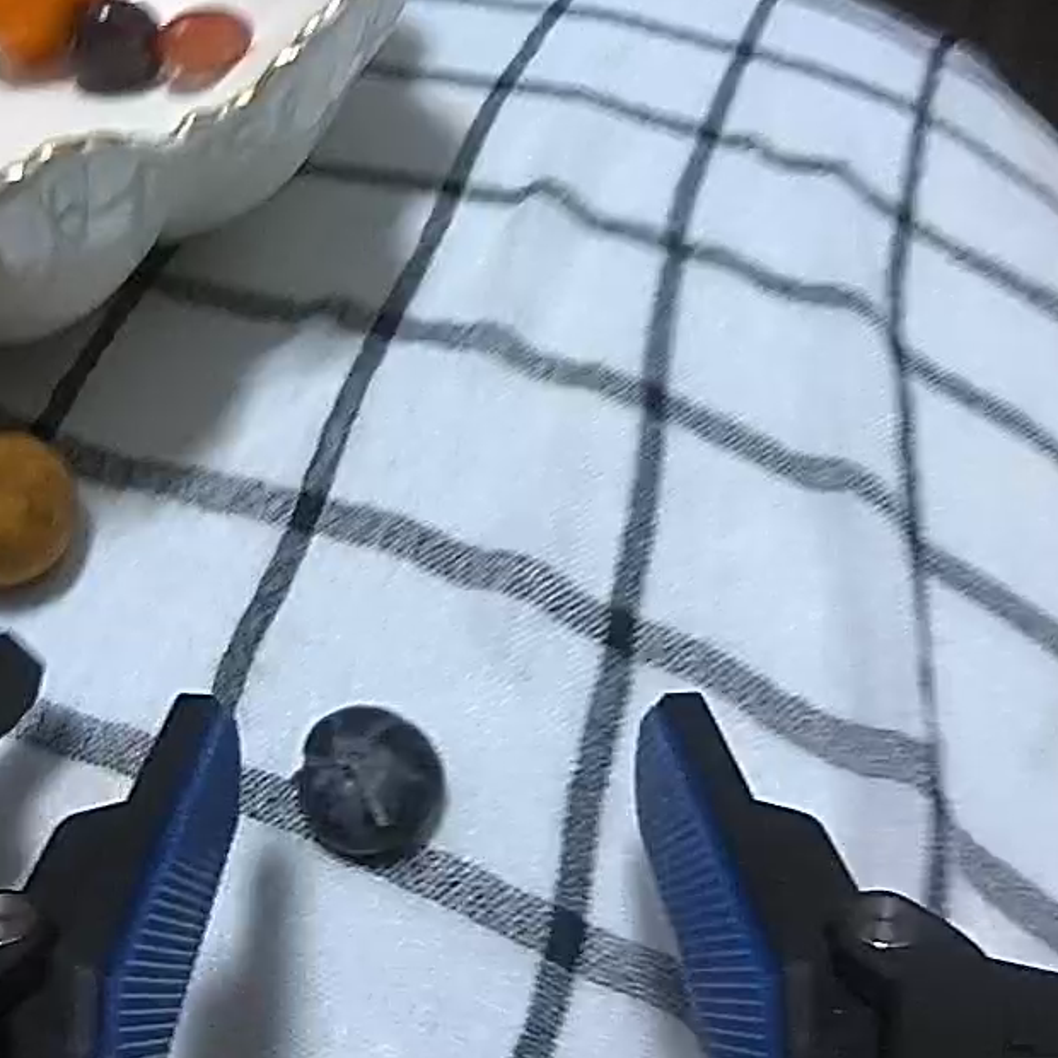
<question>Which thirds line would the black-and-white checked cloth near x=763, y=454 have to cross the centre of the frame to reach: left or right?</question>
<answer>left</answer>
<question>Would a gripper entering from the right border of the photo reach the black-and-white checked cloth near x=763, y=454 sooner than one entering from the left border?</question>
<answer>yes</answer>
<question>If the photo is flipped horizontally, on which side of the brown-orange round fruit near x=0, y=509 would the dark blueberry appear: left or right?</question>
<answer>left</answer>
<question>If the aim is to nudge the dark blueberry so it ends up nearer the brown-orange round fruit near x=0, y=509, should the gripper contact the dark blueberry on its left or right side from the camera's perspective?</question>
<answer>right</answer>
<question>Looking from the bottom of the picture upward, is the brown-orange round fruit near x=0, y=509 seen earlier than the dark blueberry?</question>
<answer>no</answer>
